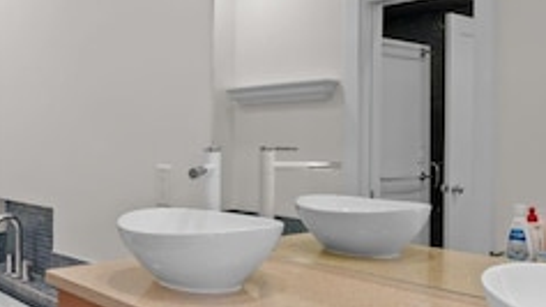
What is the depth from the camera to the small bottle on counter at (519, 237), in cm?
132.4
